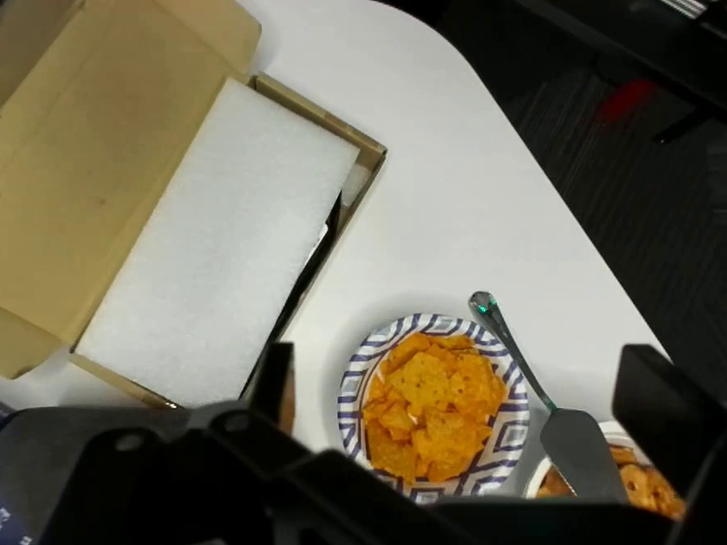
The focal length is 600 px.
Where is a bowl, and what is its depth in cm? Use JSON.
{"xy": [485, 475], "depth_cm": 45.2}
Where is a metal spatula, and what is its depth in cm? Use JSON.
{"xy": [573, 435], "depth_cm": 43.4}
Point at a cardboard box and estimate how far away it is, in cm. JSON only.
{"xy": [6, 194], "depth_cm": 39.3}
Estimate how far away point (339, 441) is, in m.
0.47
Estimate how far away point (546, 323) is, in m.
0.51
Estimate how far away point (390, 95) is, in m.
0.51
